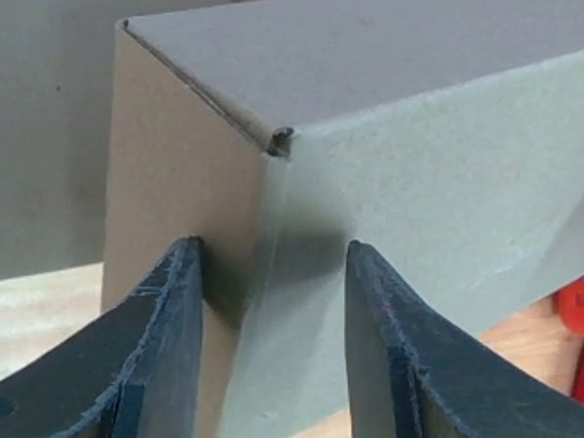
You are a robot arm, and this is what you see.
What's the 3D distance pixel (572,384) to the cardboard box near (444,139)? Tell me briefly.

It comes to 382 millimeters.

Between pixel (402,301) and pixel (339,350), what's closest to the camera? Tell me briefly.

Pixel (402,301) is closer to the camera.

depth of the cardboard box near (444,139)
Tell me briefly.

Maybe 151 millimeters.

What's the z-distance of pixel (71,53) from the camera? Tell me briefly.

Around 219 millimeters.

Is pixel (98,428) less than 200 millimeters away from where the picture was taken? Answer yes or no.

yes

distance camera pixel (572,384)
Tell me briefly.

I'd say 486 millimeters.

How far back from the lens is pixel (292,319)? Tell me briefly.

It's 153 millimeters away.

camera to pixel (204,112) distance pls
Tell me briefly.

The camera is 133 millimeters from pixel (204,112).

